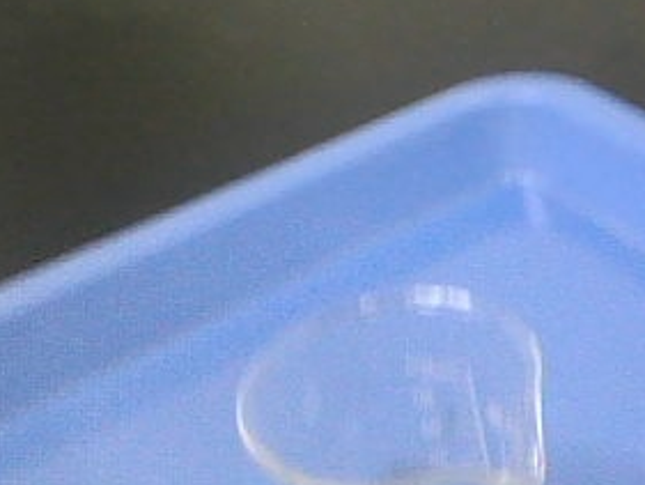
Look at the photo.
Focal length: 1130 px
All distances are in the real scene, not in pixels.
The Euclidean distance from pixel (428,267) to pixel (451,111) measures 5.5 cm.
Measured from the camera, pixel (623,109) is 35.8 cm away.
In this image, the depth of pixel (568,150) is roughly 36.6 cm.
